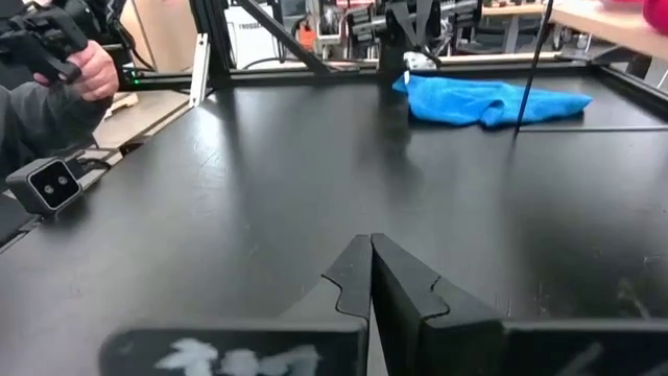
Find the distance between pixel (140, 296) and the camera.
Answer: About 0.266 metres
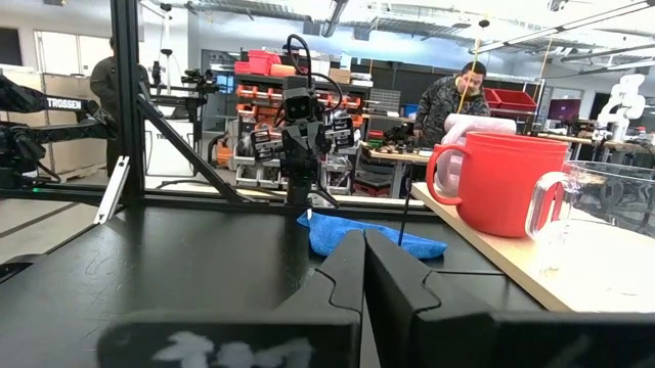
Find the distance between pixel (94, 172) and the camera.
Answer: About 3.365 metres
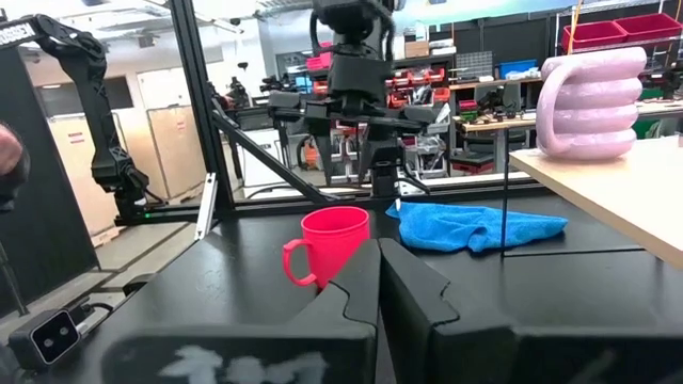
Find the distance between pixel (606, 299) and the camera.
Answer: About 0.375 metres
